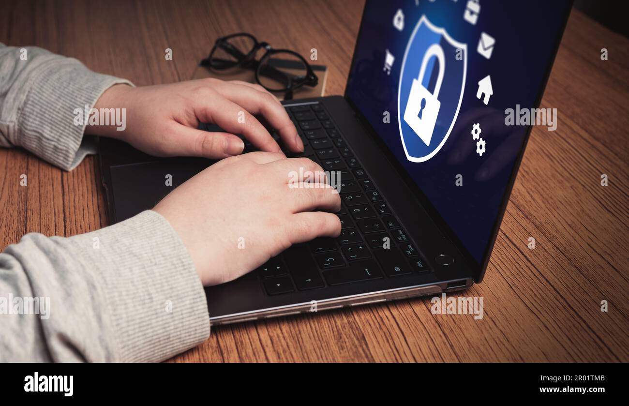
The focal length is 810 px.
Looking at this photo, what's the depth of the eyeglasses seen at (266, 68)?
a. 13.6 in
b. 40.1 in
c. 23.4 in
b
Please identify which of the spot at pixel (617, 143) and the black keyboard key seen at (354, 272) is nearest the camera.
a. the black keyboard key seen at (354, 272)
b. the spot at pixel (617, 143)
a
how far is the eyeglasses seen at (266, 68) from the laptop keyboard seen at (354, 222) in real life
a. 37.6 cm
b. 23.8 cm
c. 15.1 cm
a
